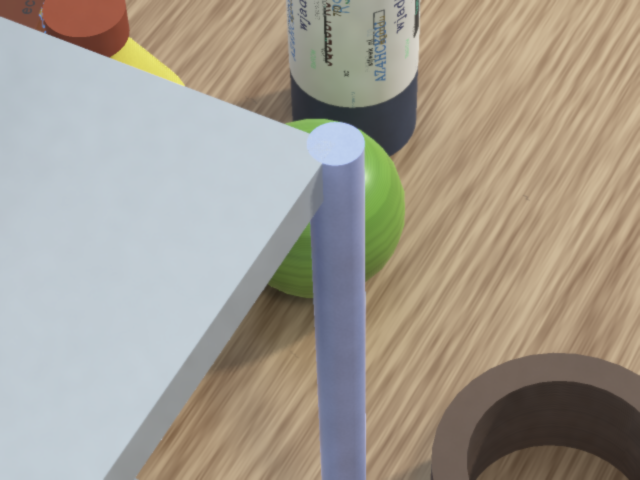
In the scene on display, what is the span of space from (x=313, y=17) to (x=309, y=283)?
0.12m

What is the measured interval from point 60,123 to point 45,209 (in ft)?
0.10

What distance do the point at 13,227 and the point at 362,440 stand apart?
0.566 feet

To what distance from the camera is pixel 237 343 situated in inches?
29.36

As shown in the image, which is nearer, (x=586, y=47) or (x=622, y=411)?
(x=622, y=411)

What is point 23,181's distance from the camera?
1.497 feet

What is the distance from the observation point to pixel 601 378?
0.67 meters

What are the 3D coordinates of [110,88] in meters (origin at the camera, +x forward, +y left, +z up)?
(0.477, 0.058, 0.042)

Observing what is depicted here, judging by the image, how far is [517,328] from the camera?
0.75 meters

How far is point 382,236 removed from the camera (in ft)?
2.37

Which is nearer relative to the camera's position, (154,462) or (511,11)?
(154,462)

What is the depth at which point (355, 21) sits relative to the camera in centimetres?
73.5

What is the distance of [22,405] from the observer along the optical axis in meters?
0.41

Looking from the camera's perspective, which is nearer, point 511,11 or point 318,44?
point 318,44

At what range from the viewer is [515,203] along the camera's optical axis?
791mm

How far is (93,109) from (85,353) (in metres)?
0.08

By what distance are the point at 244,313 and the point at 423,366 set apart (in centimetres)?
30.0

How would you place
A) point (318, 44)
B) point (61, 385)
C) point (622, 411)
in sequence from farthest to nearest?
point (318, 44) → point (622, 411) → point (61, 385)

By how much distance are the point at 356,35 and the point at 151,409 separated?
36.0 centimetres

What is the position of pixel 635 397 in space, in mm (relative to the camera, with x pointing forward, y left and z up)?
(667, -123, -61)

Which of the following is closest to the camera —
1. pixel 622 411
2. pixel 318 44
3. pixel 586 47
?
pixel 622 411

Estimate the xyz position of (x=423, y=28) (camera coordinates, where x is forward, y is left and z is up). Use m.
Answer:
(0.864, -0.052, 0.107)

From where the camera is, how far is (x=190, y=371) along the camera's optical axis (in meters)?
0.42
